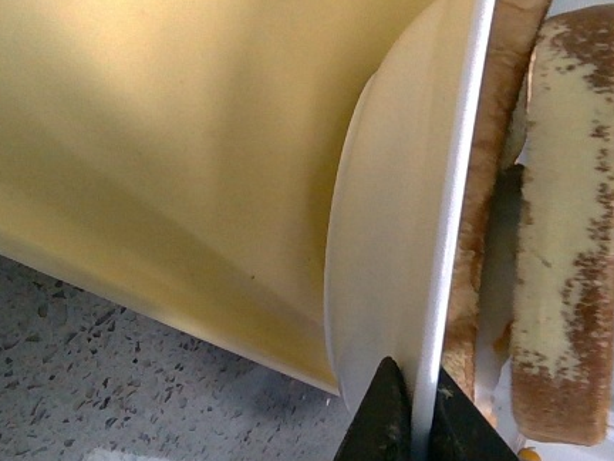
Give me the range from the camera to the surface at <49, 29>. approx. 3.1 inches
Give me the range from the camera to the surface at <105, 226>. approx. 3.8 inches
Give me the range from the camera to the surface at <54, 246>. approx. 3.3 inches
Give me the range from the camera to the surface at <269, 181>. approx. 5.4 inches
